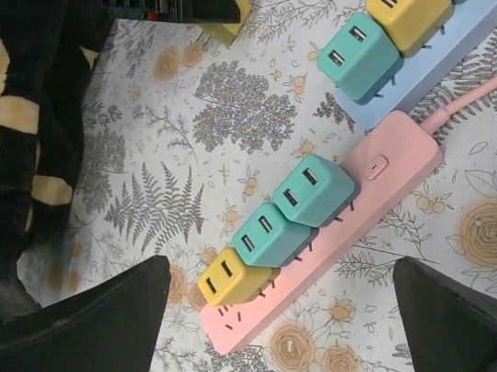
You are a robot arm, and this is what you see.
### If this photo were printed and then turned round through a half circle, which side would the pink power strip be on, right or left?
Left

### Would a small pan to the right move the pink power strip closer to the edge of the picture?
No

### If the image were displayed upside down on a monitor, which of the yellow plug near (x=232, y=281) or the pink power strip would a viewer see further up the screen?
The yellow plug

### Reading the image from its top edge downward, does the yellow plug come after the pink power strip?
Yes

